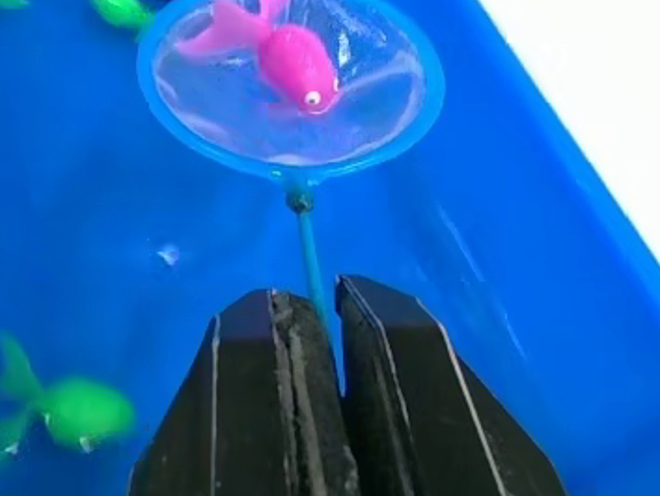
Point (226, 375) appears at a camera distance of 6.9cm.
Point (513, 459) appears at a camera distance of 6.4cm.
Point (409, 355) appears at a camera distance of 7.2cm.
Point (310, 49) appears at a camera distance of 18.5cm.
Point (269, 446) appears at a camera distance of 6.1cm.
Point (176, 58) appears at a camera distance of 17.9cm.
